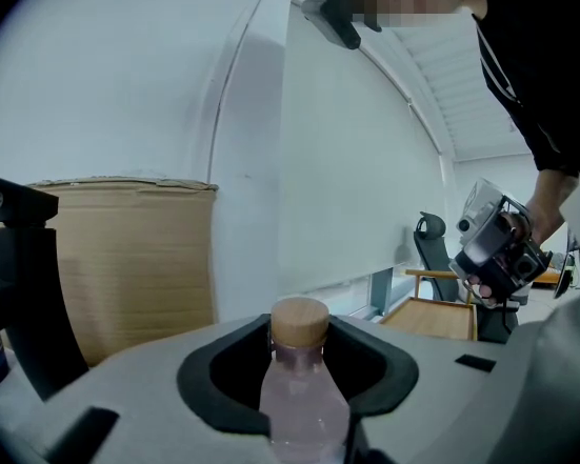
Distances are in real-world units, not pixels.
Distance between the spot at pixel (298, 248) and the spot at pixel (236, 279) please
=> 13.3 in
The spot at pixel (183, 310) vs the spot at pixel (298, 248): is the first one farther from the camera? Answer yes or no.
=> No
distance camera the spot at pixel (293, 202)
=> 20.0 in
